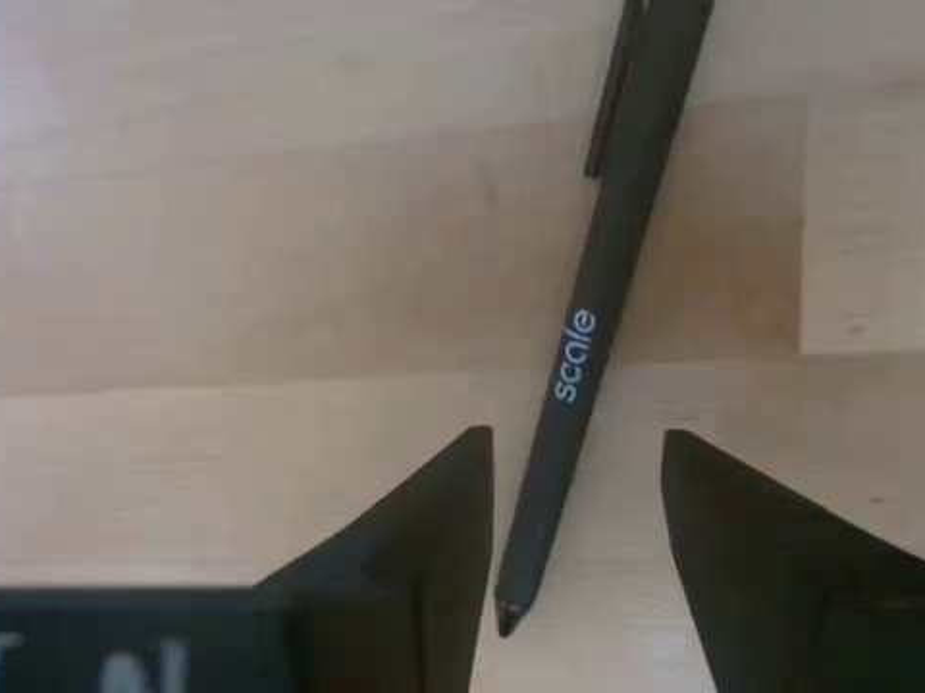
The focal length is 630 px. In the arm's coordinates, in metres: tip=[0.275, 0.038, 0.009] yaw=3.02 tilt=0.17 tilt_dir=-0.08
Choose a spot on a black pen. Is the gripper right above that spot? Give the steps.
Black pen: at (660, 35)
Where the gripper would land: (595, 410)
Gap right in the picture ≈ 0.007 m
Gap up in the picture ≈ 0.067 m
Picture right, in the arm's axes = (cos(yaw), sin(yaw)) = (cos(3.02), sin(3.02)) = (-0.993, 0.121)
Picture up, in the arm's axes = (-sin(yaw), cos(yaw)) = (-0.121, -0.993)
Move = gap right * picture right + gap up * picture up = 0.007 * (-0.993, 0.121) + 0.067 * (-0.121, -0.993) = (-0.015, -0.066) m
Target = tip + move = (0.275, 0.038) + (-0.015, -0.066) = (0.260, -0.028) m
Length of the move = sqrt((-0.015)^2 + (-0.066)^2) = 0.068 m
Lined up (within 0.02 m)? 0.068 >= 0.02, so no
